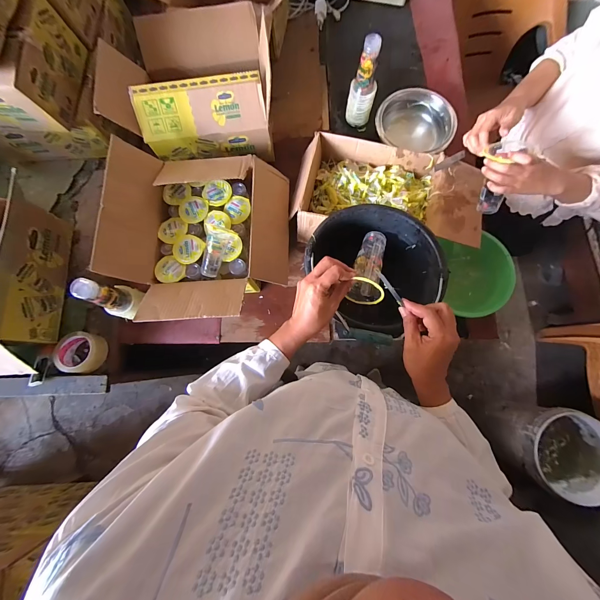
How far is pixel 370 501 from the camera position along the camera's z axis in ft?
0.672

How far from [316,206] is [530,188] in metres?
0.468

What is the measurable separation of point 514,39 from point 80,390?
2.003m

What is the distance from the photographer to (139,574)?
155mm

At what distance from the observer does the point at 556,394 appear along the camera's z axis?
1.352 meters

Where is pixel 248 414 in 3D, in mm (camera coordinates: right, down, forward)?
(-49, 111, 263)

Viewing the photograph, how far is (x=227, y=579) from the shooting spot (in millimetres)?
158

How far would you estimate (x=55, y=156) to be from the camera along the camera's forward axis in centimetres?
82.2

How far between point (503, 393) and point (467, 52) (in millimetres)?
1613

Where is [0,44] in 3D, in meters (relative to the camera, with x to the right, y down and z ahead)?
(-0.598, -0.511, 0.544)

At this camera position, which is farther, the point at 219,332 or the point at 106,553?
the point at 219,332

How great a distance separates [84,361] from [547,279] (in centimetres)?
201.3

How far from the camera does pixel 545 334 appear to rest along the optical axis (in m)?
1.396

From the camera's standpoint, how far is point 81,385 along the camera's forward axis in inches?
25.69

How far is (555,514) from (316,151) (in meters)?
1.406

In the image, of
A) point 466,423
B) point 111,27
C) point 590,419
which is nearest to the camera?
point 466,423

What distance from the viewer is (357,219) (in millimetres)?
579

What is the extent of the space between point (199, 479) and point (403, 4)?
1413mm

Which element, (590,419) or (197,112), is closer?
(197,112)

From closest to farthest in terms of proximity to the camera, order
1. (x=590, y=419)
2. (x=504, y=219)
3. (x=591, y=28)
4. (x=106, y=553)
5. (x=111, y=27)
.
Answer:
(x=106, y=553) < (x=591, y=28) < (x=111, y=27) < (x=590, y=419) < (x=504, y=219)

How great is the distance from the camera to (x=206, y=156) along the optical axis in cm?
79.2

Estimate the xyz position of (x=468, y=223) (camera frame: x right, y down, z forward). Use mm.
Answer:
(408, -185, 661)

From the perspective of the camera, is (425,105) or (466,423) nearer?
(466,423)
